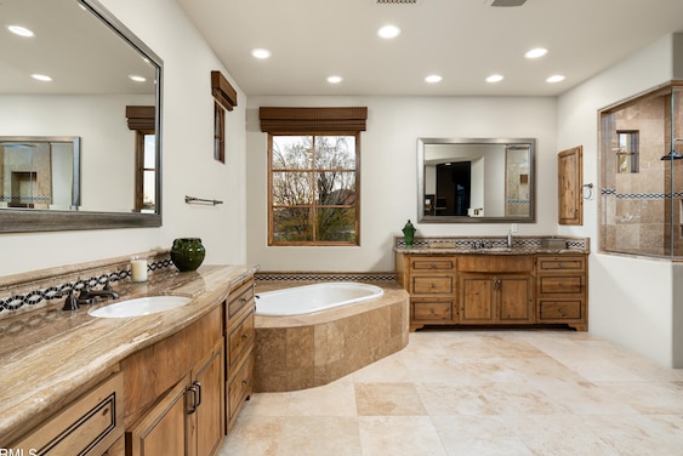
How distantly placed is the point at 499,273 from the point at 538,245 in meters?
0.89

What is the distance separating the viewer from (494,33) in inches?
116

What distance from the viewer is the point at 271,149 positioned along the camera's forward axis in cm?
449

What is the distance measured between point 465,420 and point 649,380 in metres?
1.65

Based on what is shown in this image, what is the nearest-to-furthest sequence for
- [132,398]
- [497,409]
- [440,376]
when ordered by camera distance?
[132,398]
[497,409]
[440,376]

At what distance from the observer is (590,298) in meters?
4.01

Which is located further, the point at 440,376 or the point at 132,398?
the point at 440,376

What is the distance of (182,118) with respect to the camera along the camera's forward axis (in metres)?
2.57

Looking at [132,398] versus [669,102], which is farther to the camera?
[669,102]

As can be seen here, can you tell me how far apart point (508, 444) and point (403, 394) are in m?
0.73

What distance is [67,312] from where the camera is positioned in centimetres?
132

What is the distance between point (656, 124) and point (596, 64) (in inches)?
32.4

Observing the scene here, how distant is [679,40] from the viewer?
2.97m

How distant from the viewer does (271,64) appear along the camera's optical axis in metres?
3.51

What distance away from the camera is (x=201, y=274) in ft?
7.17

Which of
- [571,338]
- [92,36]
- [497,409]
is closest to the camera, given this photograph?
[92,36]

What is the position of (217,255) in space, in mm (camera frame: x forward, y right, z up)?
(3431, -1138, -247)

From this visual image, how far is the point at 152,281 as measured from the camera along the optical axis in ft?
6.31

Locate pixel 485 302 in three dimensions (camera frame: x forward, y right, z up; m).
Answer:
(4.03, 1.54, -0.79)

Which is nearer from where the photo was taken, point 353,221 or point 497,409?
point 497,409

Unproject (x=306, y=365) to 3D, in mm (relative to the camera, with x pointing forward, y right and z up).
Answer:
(2664, -250, -969)

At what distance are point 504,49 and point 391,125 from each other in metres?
1.53

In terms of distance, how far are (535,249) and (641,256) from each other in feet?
3.26
